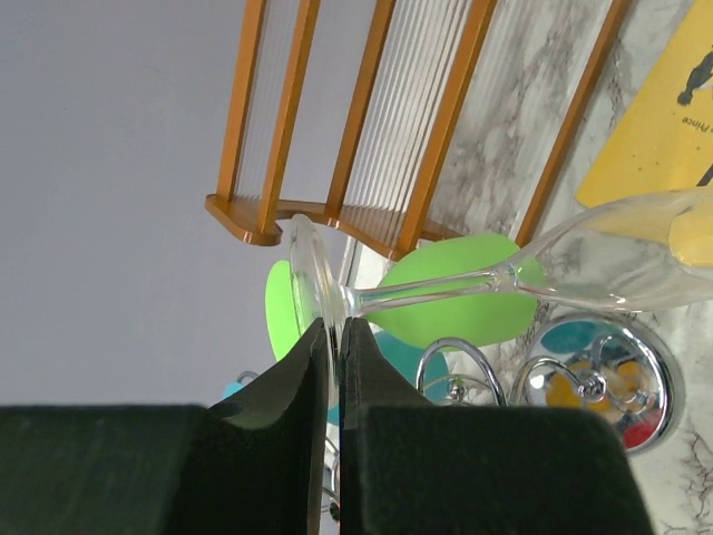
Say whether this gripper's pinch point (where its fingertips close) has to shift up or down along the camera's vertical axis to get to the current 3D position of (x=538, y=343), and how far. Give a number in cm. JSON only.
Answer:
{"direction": "down", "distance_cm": 5.8}

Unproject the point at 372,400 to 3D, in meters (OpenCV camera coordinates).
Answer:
(0.002, 0.023, 0.079)

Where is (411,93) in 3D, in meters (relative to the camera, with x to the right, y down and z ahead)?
(0.072, -0.255, 0.616)

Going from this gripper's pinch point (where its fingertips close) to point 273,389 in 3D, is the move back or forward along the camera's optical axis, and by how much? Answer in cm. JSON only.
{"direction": "back", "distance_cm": 6.4}

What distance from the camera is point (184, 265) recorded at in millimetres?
586

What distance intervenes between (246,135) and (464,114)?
29.1cm

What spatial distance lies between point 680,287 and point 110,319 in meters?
0.58

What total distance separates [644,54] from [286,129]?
13.45 inches

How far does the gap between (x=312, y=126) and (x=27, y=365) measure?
0.47 metres

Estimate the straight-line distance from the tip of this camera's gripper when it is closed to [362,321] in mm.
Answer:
13

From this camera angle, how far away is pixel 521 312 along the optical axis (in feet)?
0.99

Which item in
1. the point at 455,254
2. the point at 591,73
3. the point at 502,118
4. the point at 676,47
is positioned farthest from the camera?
the point at 502,118

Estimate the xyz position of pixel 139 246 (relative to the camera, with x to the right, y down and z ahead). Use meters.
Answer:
(-0.275, -0.033, 0.541)

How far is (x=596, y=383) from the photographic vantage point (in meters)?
0.42

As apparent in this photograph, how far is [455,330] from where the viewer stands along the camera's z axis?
11.05 inches

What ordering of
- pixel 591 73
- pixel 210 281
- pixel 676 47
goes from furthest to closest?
pixel 210 281, pixel 591 73, pixel 676 47

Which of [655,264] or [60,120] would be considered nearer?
[655,264]

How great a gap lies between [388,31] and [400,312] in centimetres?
32.3

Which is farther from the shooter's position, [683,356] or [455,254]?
[683,356]

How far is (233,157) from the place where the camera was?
0.41 metres

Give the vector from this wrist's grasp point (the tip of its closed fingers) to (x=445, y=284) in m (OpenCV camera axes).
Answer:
(0.043, -0.014, 0.034)

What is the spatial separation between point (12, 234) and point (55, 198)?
0.06 m

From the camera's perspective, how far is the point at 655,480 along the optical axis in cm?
40.8

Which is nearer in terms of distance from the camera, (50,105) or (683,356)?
(683,356)

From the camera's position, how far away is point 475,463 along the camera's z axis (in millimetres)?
31

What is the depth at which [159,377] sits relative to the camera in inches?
24.29

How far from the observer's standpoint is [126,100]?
1.569 feet
